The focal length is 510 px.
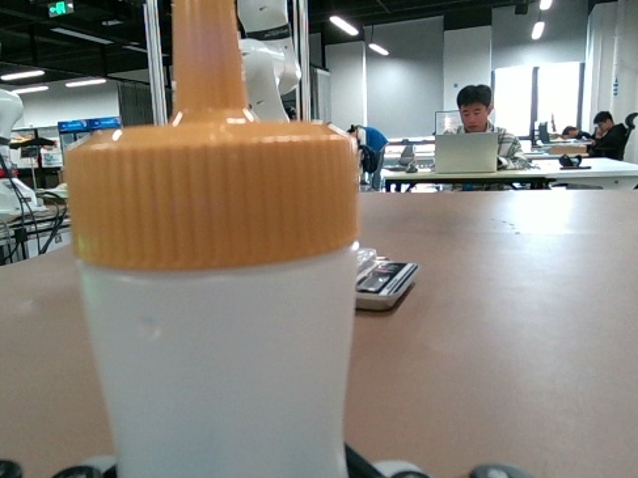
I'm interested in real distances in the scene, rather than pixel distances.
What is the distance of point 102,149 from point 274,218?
2.7 cm

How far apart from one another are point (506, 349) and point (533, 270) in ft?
0.905

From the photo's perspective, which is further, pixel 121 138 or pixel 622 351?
pixel 622 351

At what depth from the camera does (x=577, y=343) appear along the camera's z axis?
42.0 centimetres

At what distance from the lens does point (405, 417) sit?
31.0 cm

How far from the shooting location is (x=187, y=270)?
0.071 m

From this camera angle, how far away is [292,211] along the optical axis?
7.3 cm

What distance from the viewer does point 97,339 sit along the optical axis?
0.081m

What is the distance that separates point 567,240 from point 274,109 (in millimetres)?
639

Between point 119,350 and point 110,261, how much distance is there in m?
0.014

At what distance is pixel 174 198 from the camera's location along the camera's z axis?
0.227 ft

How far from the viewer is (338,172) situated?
7.9cm

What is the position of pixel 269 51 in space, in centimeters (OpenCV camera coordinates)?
(-10.8, -40.1, 108.5)

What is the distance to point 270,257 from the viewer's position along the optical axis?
73mm

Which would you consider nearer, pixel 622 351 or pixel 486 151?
pixel 622 351

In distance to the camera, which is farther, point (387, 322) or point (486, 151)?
point (486, 151)

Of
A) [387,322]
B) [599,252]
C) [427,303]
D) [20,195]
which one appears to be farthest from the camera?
[20,195]

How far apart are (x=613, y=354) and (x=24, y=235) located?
1520 mm

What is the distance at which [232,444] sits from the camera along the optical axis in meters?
0.075

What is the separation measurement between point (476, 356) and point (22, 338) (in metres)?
0.402

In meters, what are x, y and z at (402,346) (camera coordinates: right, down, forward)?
(0.068, 0.089, 0.420)

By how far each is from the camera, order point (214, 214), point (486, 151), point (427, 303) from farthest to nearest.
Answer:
point (486, 151) → point (427, 303) → point (214, 214)

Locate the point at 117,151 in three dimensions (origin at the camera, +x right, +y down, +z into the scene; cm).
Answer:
(-2.9, -1.2, 7.0)
